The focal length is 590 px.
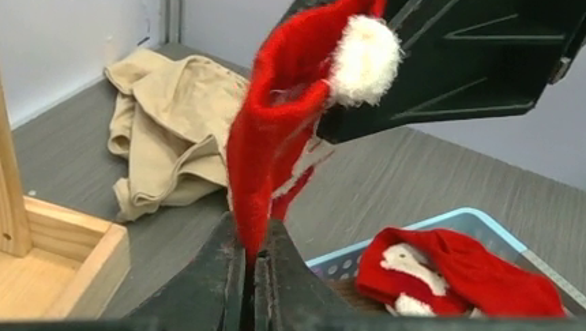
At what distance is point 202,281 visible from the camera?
0.097 meters

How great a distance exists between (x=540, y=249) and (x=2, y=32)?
65.1cm

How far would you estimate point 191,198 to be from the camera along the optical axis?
618mm

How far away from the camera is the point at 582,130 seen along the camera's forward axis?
744mm

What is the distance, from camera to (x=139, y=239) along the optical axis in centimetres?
57.9

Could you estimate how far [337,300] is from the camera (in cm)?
9.2

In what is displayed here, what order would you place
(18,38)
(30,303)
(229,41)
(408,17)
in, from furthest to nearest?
(229,41)
(18,38)
(30,303)
(408,17)

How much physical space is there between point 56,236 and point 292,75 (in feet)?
1.542

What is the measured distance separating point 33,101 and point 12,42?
0.278 feet

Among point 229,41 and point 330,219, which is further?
point 229,41

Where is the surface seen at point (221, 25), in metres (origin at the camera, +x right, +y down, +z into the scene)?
(-0.112, -0.219, 0.912)

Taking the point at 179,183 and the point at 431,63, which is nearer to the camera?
the point at 431,63

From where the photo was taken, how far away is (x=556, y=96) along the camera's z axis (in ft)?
2.423

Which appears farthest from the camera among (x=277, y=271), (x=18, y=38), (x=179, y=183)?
(x=18, y=38)

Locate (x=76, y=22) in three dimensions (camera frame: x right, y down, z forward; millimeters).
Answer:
(-287, -190, 761)

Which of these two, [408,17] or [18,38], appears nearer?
[408,17]

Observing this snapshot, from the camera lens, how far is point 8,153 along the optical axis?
1.533ft

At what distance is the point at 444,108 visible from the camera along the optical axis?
17.0 cm

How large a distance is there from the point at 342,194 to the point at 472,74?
0.509 meters

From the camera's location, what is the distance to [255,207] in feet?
0.381

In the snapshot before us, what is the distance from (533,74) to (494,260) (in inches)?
12.13

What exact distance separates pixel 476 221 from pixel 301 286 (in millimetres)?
480

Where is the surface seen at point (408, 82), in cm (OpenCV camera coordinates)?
(2.9, -2.1, 14.9)
